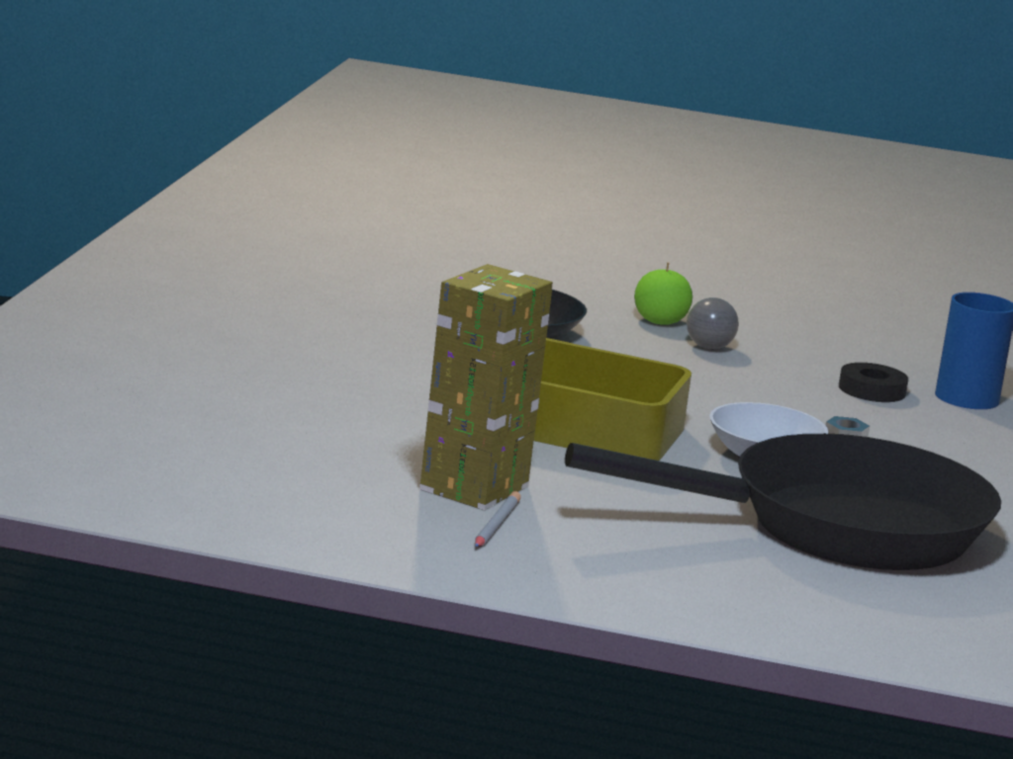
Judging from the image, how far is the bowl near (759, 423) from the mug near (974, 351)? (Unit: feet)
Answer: 0.9ft
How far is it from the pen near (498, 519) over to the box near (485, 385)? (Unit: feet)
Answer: 0.4ft
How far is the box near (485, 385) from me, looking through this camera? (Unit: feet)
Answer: 7.3ft
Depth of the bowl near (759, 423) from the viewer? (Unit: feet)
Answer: 8.3ft
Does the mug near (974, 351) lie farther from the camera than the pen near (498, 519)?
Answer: yes
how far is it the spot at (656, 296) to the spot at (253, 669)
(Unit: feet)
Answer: 3.3ft
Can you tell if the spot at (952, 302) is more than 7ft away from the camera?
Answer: yes
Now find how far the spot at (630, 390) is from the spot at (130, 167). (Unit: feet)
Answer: 8.2ft
